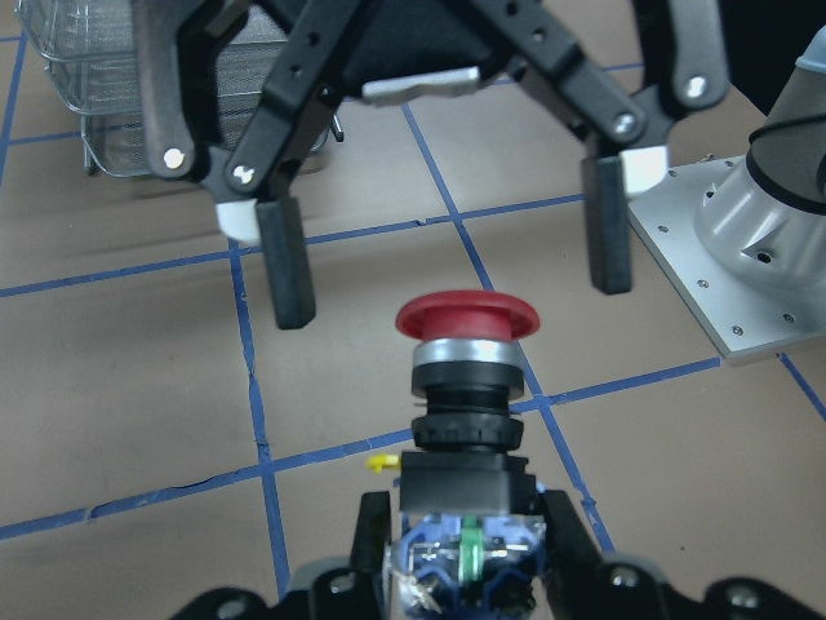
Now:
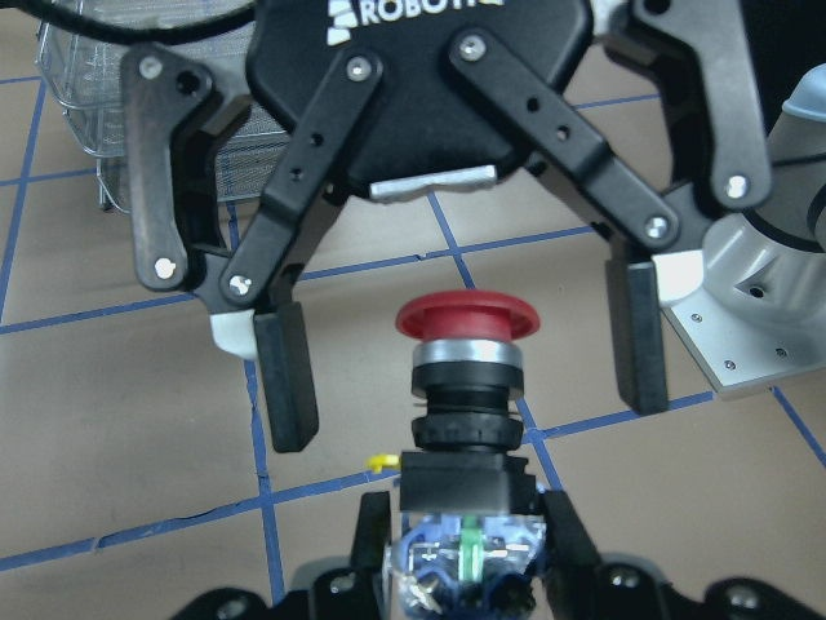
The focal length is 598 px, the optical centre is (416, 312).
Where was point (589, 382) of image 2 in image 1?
[595, 349]
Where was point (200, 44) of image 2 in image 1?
moved
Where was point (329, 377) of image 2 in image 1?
[329, 344]
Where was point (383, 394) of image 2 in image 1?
[385, 361]
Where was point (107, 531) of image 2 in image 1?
[100, 501]
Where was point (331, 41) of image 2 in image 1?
out of view
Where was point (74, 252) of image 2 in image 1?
[59, 217]
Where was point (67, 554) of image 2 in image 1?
[58, 525]
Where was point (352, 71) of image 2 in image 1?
out of view
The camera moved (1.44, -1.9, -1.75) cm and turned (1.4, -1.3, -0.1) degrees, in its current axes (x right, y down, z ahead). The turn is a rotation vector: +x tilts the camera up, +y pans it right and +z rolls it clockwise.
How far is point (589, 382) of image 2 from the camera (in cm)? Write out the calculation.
In image 1: (595, 349)
Lens distortion: small
With the camera's turn undone = (595, 349) rotated by (-1.4, 1.3, 0.1) degrees = (610, 364)
Parallax in x = 610 - 589 = 21 px
Pixels from centre = 610 - 416 = 194 px
Depth = (focal length · move right - pixels from centre · move ahead) / parallax = (598 · 1.44 - 194 · (-1.75)) / 21 = (861.12 - (-339.5)) / 21 = 1200.62 / 21 = 57.2 cm
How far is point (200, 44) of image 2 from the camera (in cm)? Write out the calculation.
In image 1: it moved, so can't triangulate
Estimated depth ≈ 15.4 cm
